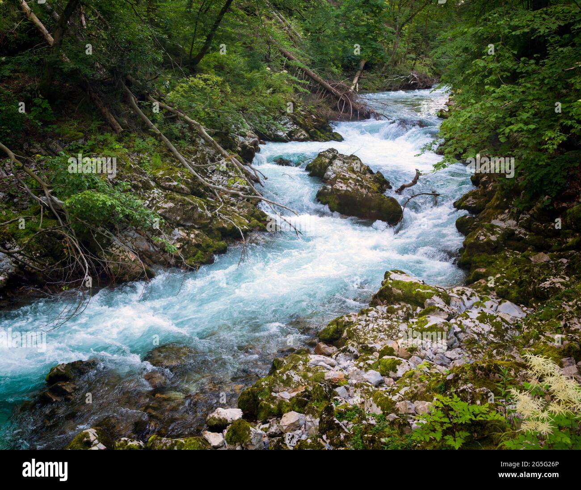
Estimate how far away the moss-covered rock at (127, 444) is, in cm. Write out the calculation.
Opposite edges: (113, 444), (144, 444)
True size ≈ 37.0 cm
Size in pixels = 144 − 113 = 31 px
Focal length ≈ 360 px
Distance = focal length × true size ÷ size in pixels = 360 × 37.0 ÷ 31 = 429.7 cm
